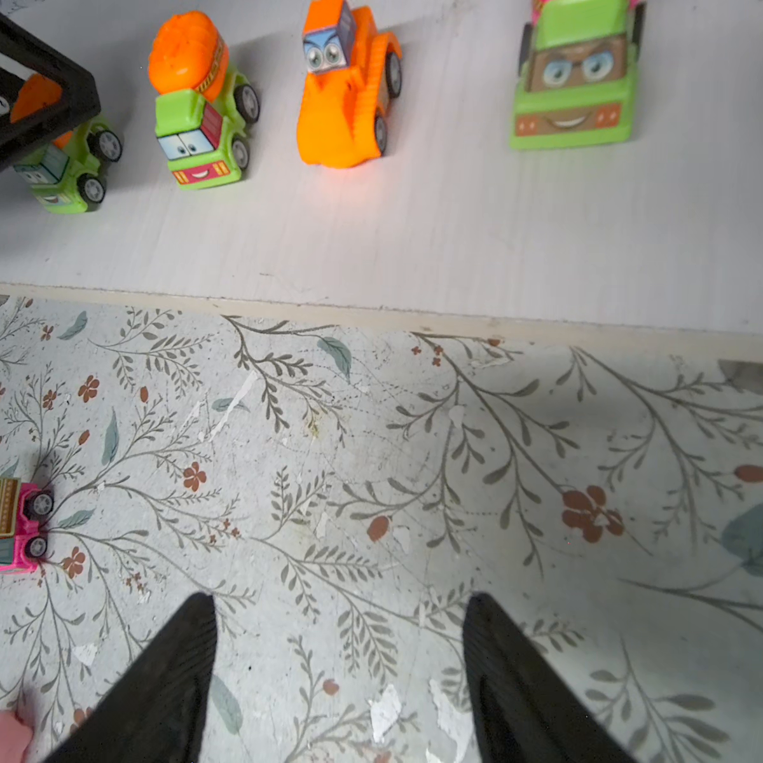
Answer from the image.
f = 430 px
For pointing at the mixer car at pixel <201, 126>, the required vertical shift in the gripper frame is up.
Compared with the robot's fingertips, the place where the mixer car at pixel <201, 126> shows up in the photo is higher.
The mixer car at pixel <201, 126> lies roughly 15 cm from the fingertips.
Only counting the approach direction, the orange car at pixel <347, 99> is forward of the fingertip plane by 9 cm.
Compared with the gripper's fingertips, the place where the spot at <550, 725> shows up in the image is lower.
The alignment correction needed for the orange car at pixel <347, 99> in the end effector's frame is 0 cm to the right and 10 cm up.
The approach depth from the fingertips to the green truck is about 6 cm.
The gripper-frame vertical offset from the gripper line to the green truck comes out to 10 cm up.
